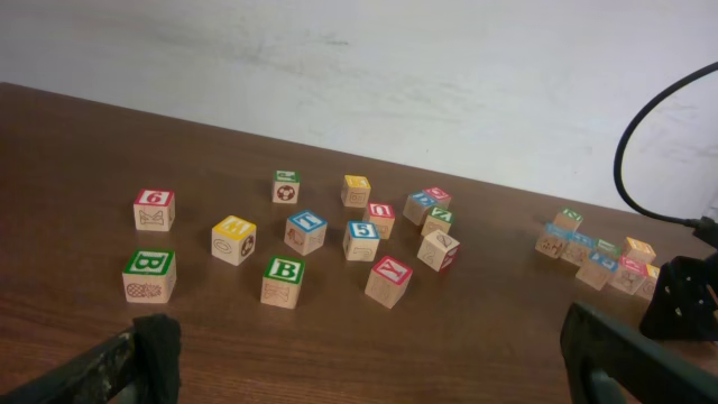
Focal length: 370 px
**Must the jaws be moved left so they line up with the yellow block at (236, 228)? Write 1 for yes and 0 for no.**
1

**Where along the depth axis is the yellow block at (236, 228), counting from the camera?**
approx. 34.2 centimetres

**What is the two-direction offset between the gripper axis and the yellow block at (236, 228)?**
left 11.6 centimetres; down 10.0 centimetres

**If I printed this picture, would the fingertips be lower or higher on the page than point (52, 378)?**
higher

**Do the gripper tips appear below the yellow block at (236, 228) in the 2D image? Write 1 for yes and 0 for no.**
1

